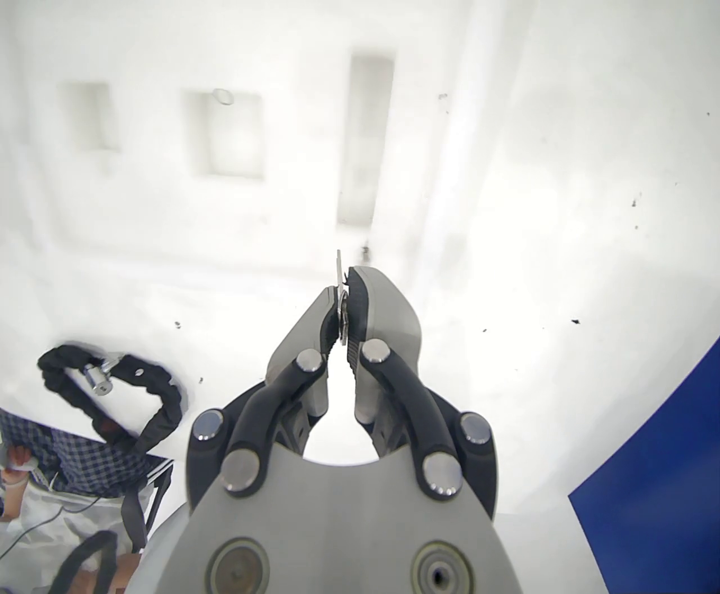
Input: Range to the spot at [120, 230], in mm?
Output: 198 millimeters.
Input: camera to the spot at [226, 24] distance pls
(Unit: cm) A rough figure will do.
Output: 14 centimeters.
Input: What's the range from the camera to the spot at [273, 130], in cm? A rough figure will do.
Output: 16 centimeters.
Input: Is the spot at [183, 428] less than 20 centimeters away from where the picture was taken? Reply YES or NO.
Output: NO.
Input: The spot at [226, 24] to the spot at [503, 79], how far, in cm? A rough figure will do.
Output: 16 centimeters.
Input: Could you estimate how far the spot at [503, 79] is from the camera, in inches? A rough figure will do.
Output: 6 inches.
